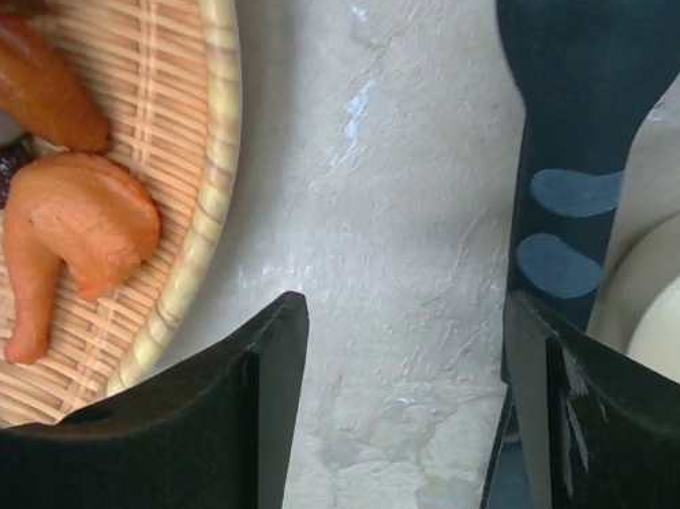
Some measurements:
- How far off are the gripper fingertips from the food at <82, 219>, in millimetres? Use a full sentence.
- Right now, the food at <82, 219> is 101 mm from the gripper tips.
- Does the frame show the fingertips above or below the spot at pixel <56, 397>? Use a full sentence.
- In the frame, the fingertips are above the spot at pixel <56, 397>.
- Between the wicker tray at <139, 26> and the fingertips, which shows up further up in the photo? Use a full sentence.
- The wicker tray at <139, 26> is further up in the photo.
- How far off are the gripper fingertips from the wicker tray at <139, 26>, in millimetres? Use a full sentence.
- Right now, the wicker tray at <139, 26> is 117 mm from the gripper tips.
